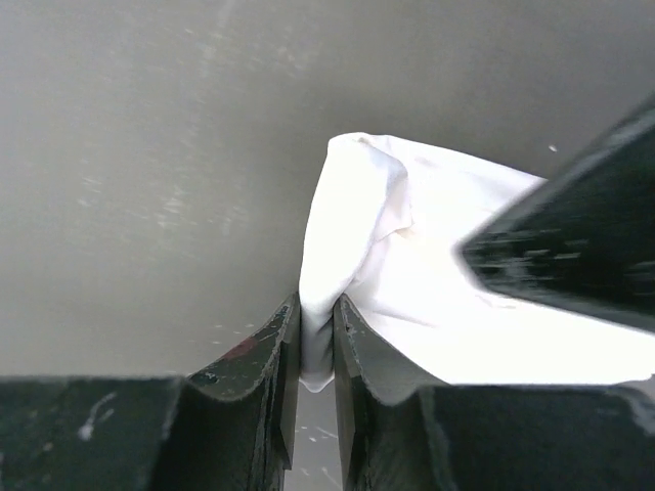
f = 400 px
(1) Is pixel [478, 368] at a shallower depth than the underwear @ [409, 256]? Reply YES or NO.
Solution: NO
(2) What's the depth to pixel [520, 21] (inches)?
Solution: 5.1 inches
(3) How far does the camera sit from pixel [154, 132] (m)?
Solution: 0.129 metres
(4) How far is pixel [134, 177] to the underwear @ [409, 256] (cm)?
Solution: 9.9 centimetres
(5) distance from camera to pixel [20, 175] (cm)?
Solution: 12.9 centimetres
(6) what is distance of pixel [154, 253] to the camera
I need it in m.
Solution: 0.142 metres
